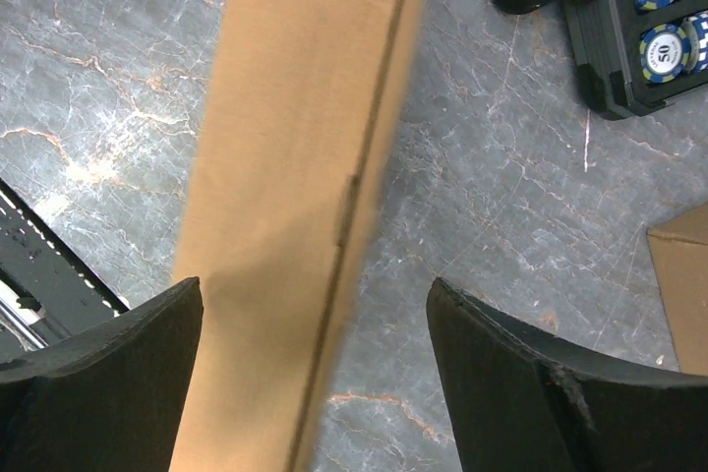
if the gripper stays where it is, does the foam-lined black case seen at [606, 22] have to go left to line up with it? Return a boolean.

true

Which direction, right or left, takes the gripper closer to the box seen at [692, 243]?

right

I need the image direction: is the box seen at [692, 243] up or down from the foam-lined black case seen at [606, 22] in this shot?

down

